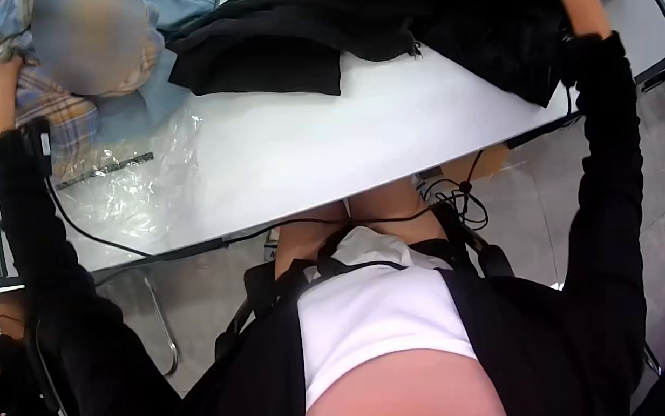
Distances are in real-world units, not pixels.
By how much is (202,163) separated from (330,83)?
19.1 centimetres

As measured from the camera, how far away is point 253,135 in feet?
1.279

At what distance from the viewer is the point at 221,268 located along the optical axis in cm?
126.1

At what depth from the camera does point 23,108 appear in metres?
0.246

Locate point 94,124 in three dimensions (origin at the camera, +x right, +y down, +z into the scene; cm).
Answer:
(-31.0, -10.3, 34.2)

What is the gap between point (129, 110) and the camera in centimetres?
36.4

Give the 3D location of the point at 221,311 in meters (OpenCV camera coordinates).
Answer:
(-0.371, 0.366, 1.064)

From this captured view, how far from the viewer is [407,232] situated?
22.05 inches

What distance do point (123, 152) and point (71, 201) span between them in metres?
0.130

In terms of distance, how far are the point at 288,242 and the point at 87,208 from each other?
35.3cm

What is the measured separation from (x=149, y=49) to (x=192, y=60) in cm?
5.3

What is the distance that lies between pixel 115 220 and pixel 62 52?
0.812 feet

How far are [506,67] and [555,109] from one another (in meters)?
0.095

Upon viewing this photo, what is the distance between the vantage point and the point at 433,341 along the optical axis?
0.204 m

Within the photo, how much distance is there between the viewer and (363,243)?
1.647 ft

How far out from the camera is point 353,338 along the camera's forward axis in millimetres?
225

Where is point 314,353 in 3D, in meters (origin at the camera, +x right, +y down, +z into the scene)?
(-0.010, 0.104, 0.221)

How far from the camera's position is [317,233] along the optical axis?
0.593m
